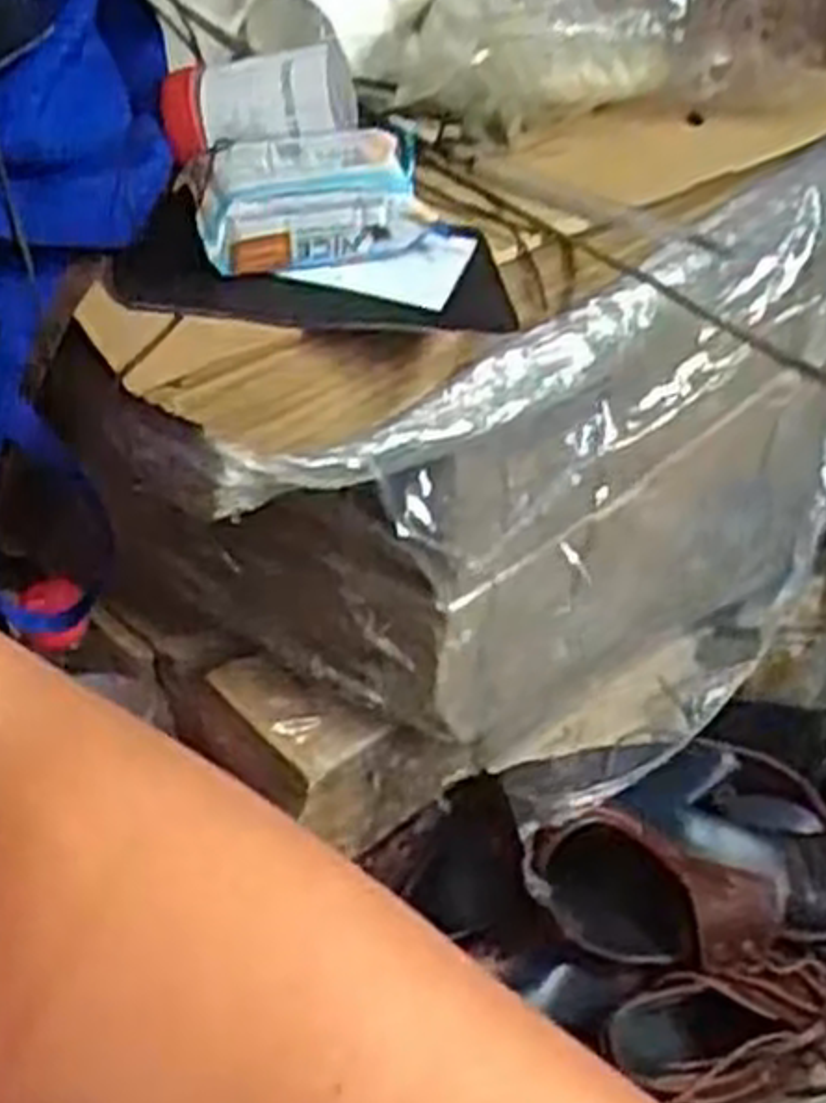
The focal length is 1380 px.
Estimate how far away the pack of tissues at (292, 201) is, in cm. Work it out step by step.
Opposite edges: (195, 215), (414, 191)
Real size ~ 8.3 cm
Apparent size = sqrt((414 - 195)**2 + (215 - 191)**2) = 220 px
Depth = focal length * real size / apparent size = 1380 * 8.3 / 220 = 52.1 cm
